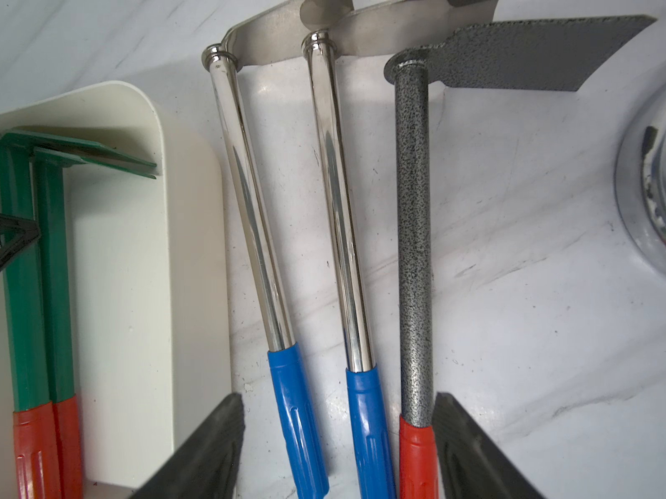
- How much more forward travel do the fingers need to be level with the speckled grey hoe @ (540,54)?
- About 5.1 inches, forward only.
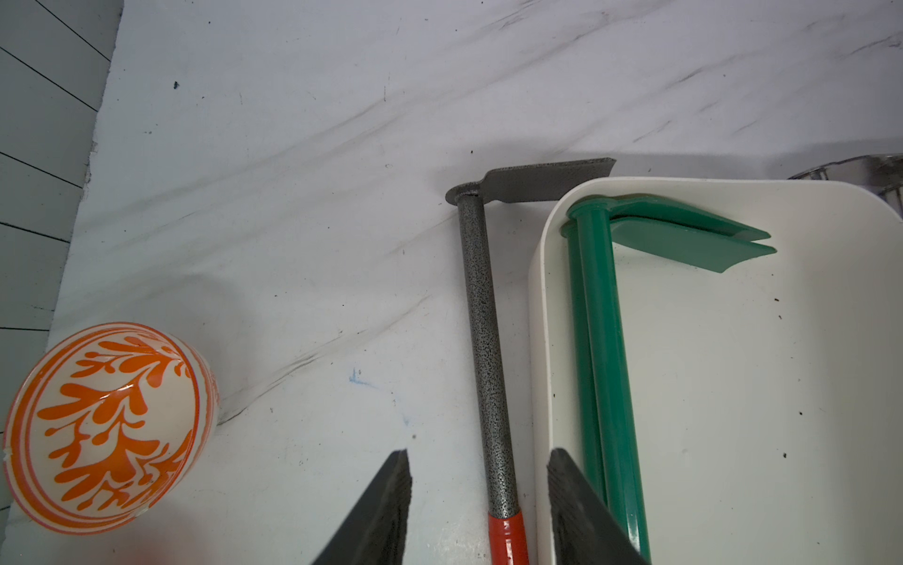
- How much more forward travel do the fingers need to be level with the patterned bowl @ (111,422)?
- About 3.7 inches, forward only.
